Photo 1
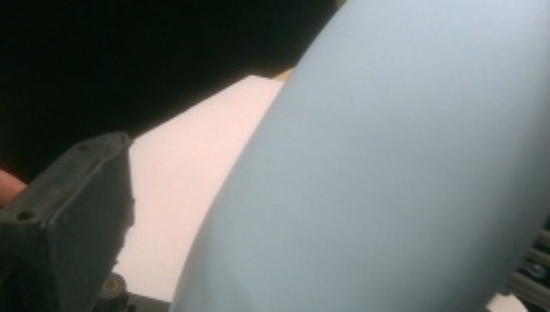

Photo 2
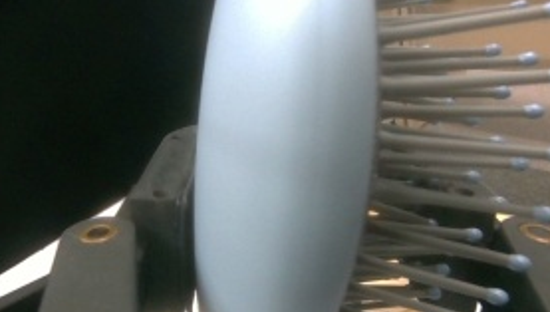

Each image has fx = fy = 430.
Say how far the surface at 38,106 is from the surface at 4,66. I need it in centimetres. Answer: Just about 13.6 cm.
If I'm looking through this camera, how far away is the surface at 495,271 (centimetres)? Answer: Somewhere near 7.2 cm.
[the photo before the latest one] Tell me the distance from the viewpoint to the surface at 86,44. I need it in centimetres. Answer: Somewhere near 116.4 cm.
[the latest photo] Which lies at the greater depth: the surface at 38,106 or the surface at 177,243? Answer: My answer is the surface at 38,106.
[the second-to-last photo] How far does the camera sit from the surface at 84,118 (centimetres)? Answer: Somewhere near 121.2 cm.
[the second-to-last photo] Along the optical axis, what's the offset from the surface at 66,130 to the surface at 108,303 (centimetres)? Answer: I'd say -105.0 cm.
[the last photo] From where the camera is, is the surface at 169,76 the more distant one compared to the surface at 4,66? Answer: yes
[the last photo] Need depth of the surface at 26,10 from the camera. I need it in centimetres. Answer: It's about 108.7 cm away.
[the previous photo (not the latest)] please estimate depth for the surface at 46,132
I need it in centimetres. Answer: About 114.9 cm.
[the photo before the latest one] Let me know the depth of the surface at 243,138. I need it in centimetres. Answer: 49.0 cm or so.
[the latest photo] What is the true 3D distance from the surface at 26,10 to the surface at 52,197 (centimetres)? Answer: Around 53.0 cm, point to point.
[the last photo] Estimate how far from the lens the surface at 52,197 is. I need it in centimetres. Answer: It's 124.4 cm away.
